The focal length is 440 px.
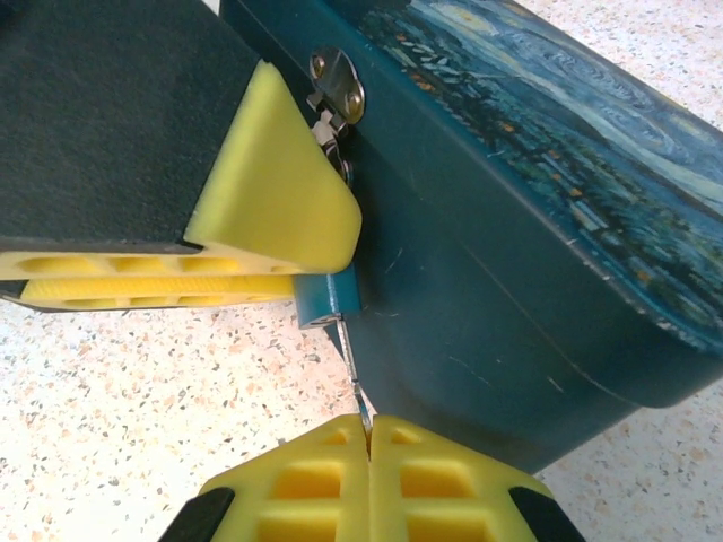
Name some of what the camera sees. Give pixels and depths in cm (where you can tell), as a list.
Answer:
- hasp (339, 88): 10.0 cm
- padlock (328, 296): 10.3 cm
- key (353, 378)

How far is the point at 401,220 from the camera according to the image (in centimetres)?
10.5

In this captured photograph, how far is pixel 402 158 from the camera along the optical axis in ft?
0.301

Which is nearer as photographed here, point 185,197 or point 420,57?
point 185,197

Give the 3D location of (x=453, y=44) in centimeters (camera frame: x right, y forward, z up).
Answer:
(2.4, 11.4, 6.0)

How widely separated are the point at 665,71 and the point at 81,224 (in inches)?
12.01

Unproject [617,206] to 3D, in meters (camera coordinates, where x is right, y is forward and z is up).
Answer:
(0.046, 0.080, 0.013)

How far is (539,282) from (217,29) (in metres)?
0.067

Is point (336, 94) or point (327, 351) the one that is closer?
point (336, 94)

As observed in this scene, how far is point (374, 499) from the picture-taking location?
61mm

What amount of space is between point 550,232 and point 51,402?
0.223 meters

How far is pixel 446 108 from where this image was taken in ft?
0.279

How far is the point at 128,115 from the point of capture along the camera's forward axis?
0.066 m

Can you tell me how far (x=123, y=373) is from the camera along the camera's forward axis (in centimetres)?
20.1

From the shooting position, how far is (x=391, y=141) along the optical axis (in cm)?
9.3

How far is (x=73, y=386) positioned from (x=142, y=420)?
4.1cm

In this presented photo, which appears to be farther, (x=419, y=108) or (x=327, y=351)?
(x=327, y=351)

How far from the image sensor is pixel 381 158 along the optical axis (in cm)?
10.4
